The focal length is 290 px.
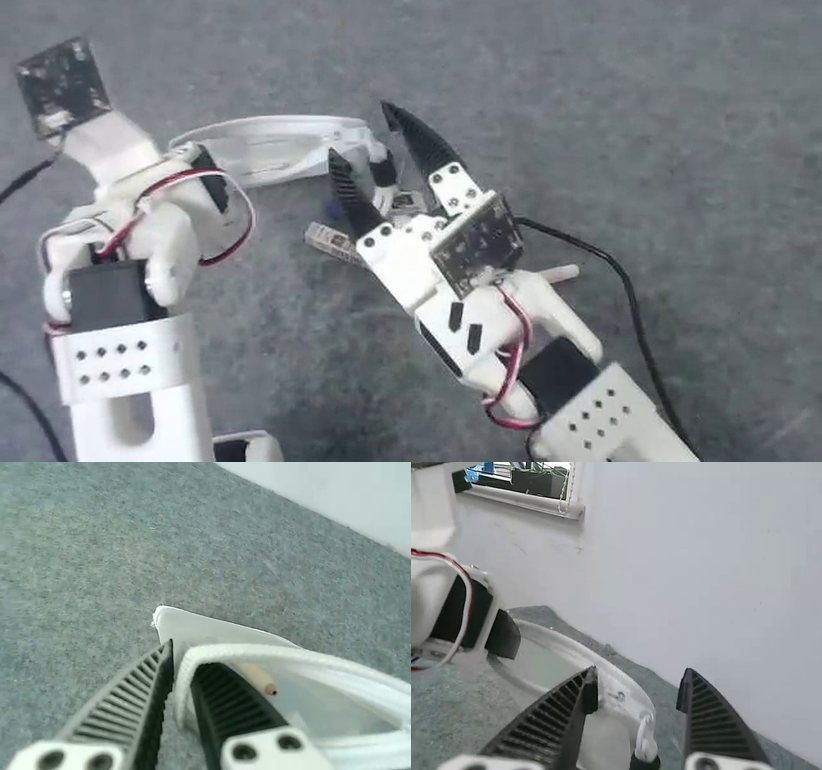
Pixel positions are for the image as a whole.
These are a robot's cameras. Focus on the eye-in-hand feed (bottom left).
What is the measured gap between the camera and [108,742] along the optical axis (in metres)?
0.081

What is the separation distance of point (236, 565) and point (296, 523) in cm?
13.7

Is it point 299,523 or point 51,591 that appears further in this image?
point 299,523

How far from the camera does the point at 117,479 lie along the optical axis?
1.364 ft

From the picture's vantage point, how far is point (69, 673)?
28.4cm

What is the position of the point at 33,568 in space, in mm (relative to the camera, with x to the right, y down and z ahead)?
(-193, -58, 327)

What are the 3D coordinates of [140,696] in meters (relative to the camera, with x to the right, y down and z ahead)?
(-0.022, 0.026, 0.099)

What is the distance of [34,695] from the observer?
268mm

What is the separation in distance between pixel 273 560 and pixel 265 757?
1.209ft

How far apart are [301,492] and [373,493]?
0.103 meters

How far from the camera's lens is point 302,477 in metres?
0.449

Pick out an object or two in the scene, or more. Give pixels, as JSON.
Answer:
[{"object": "wooden stick", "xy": [255, 675]}, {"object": "pouch", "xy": [217, 636]}]

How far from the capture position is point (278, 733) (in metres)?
0.078

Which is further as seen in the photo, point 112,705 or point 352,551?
point 352,551

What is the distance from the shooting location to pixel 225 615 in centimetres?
35.1

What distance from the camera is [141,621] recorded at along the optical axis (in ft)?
1.068

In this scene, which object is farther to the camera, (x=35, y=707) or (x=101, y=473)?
(x=101, y=473)

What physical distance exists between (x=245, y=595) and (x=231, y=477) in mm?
213
